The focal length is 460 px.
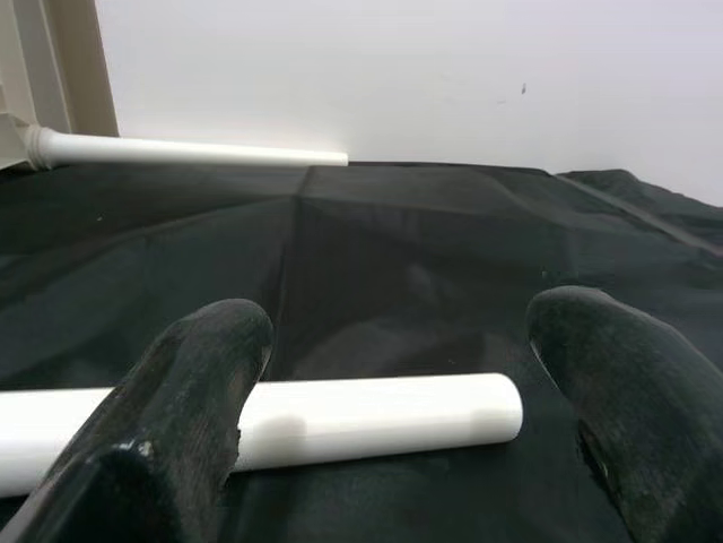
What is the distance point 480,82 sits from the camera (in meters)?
0.547

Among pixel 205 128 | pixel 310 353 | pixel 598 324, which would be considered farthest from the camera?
pixel 205 128

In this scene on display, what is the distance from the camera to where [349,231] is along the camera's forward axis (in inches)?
14.10

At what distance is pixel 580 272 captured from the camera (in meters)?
0.316

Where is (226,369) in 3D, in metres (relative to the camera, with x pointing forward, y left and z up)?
(0.075, 0.022, -0.017)

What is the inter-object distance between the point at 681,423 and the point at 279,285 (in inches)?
8.87

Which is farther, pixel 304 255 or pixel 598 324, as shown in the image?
pixel 304 255

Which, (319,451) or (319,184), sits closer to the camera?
(319,451)

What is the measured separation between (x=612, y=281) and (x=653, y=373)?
27.1cm

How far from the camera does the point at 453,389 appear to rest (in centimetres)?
15.9

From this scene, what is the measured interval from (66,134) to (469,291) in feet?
1.681

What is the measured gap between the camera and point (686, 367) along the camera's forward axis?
0.065m

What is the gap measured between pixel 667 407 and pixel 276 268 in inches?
9.68

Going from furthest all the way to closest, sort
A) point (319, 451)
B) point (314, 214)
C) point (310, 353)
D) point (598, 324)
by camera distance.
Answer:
1. point (314, 214)
2. point (310, 353)
3. point (319, 451)
4. point (598, 324)

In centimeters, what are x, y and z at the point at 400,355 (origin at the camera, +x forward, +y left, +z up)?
(20.9, -1.8, -4.1)

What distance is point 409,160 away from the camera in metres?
0.571

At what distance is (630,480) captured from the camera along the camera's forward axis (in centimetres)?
6.9

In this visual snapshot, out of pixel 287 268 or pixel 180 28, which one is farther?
pixel 180 28

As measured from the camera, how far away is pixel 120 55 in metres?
0.516

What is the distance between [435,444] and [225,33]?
510 millimetres

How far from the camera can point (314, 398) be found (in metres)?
0.149

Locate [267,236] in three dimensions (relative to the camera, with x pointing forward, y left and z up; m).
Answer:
(0.339, 0.069, 0.021)

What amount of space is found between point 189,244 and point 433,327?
0.181 meters
